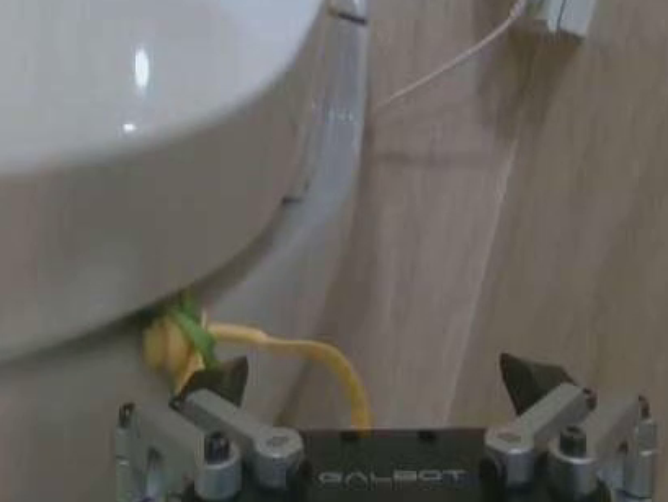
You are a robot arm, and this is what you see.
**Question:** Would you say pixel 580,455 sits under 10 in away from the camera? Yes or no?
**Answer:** yes

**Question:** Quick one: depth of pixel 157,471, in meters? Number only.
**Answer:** 0.154

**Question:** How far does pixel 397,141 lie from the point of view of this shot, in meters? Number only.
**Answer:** 0.774

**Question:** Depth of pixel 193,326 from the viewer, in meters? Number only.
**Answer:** 0.214

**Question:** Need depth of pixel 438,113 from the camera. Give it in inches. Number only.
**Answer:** 30.2

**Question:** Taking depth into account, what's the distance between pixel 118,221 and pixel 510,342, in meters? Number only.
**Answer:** 0.632

